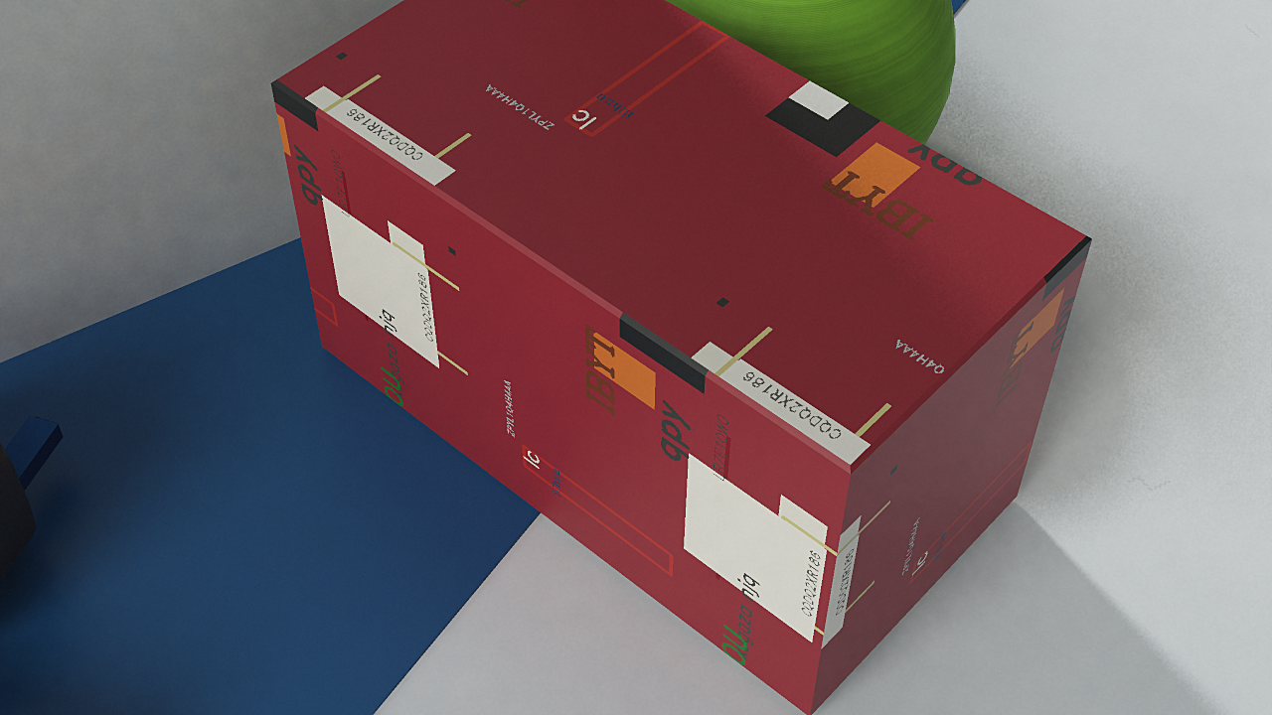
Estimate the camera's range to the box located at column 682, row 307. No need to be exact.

27 cm

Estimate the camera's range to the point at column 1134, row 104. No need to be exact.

42 cm

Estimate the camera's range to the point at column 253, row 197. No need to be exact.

37 cm

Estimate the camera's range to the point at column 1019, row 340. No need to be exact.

28 cm

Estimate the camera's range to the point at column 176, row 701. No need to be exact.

31 cm

